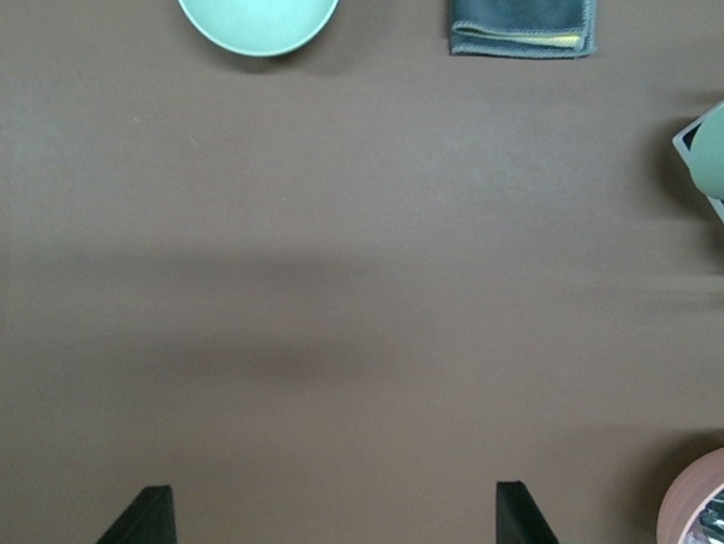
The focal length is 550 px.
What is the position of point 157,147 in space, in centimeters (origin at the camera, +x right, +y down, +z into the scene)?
(-18.5, -11.2, 50.1)

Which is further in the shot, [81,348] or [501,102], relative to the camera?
[81,348]

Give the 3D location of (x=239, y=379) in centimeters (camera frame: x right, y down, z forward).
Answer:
(-11.8, 10.3, 52.3)

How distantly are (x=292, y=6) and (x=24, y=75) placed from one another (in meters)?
0.25

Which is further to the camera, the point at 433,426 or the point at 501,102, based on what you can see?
the point at 433,426

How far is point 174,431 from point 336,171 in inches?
11.69

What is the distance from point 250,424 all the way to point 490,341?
244 mm

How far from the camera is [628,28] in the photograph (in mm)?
472

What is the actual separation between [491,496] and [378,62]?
16.61 inches

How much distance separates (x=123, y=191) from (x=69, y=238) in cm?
6.9

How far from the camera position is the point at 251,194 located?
1.648 feet

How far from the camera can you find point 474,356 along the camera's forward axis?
1.678ft

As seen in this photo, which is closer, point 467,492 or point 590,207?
point 590,207

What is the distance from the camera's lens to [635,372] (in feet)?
1.66

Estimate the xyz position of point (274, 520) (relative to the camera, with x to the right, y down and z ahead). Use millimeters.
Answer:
(-88, 249, 539)

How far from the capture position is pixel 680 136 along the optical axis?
0.47m

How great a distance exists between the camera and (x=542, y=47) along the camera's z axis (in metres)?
0.47

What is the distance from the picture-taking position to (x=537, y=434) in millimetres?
518

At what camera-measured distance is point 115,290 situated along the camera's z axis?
0.52 meters

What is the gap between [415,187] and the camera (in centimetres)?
49.6

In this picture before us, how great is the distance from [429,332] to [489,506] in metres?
0.19
